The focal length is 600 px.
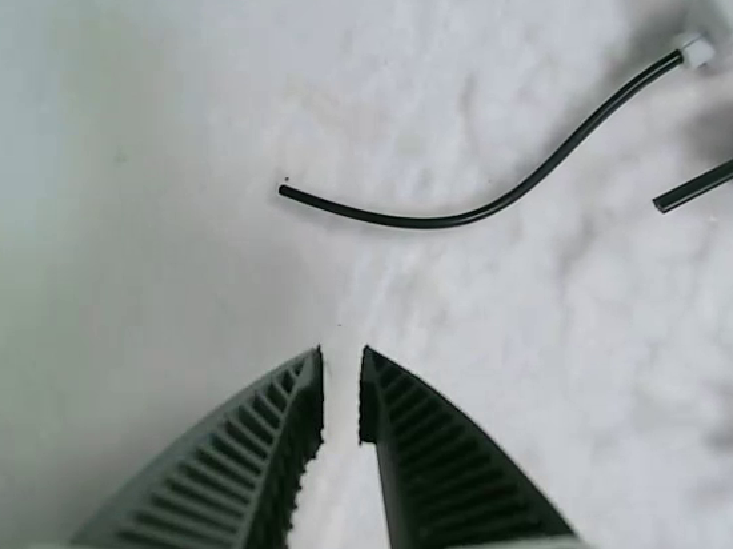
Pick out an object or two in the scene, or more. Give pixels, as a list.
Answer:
- cord (463,216)

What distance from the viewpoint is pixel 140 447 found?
16.2 centimetres

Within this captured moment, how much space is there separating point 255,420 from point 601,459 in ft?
0.306

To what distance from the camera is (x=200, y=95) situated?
0.168 meters

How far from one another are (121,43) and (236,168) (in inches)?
2.00

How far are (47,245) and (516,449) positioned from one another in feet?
0.452

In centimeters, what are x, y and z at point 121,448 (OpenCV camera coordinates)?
(-6.5, 4.6, 16.2)

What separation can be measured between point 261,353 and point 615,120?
0.110 meters

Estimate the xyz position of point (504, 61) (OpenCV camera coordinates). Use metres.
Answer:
(0.037, -0.057, 0.162)

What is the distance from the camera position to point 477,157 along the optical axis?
16.1cm

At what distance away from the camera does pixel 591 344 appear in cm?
15.6

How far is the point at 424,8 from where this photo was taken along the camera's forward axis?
0.165m

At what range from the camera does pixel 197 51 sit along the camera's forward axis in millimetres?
169

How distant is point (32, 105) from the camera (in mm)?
171

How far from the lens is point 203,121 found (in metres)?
0.167
